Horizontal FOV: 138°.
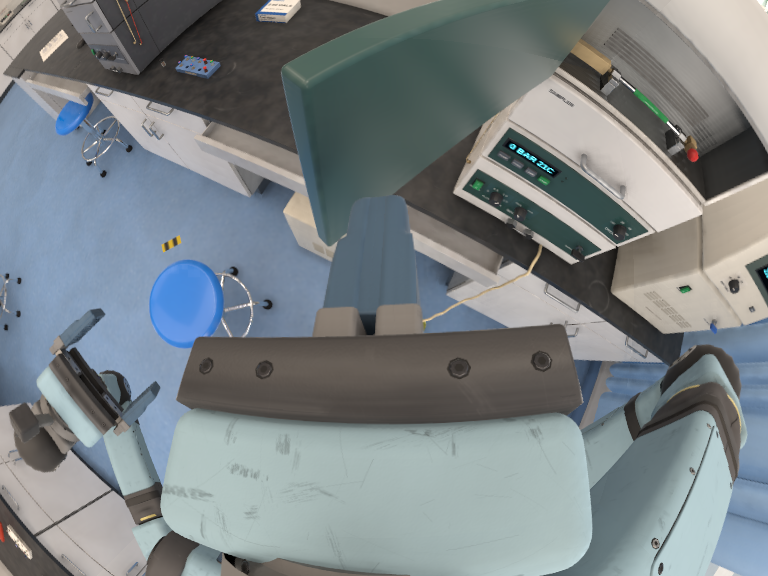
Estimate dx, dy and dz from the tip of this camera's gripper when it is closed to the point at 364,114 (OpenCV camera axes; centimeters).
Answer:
(-0.9, -5.2, -0.6)

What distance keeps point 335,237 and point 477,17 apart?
186 millimetres

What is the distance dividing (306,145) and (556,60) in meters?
0.361

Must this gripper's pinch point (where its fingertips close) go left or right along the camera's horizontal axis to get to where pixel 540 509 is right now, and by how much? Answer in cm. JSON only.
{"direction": "right", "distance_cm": 2.7}

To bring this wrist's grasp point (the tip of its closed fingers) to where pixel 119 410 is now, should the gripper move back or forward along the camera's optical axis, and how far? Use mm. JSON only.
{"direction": "forward", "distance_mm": 126}

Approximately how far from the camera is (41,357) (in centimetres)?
122.1

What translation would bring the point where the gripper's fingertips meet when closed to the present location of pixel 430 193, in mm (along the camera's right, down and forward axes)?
(119, -221, 661)

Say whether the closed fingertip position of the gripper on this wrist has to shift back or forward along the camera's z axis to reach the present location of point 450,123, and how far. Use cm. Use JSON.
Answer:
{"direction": "forward", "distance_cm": 9.2}

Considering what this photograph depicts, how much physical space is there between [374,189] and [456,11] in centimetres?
14.0

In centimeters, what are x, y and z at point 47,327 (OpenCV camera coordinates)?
(-226.1, 26.5, 126.4)

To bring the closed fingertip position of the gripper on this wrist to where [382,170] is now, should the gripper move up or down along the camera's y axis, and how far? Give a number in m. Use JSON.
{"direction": "up", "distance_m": 0.056}

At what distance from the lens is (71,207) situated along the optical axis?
1406 mm

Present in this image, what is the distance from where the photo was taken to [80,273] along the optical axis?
1361 mm

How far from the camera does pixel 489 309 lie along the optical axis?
1.392 meters

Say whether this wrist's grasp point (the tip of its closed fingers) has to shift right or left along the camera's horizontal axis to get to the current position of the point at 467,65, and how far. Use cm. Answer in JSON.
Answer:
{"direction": "right", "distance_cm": 4.7}

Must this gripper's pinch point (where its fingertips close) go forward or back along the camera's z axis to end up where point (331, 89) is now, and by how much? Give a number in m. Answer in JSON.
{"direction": "back", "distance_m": 0.037}

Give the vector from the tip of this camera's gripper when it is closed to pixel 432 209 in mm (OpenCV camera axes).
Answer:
(122, -176, 654)

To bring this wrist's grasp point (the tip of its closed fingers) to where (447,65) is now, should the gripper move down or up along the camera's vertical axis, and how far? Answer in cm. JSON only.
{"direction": "up", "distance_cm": 9.1}

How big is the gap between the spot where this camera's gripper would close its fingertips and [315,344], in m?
0.071

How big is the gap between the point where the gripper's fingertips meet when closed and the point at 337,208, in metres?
0.081
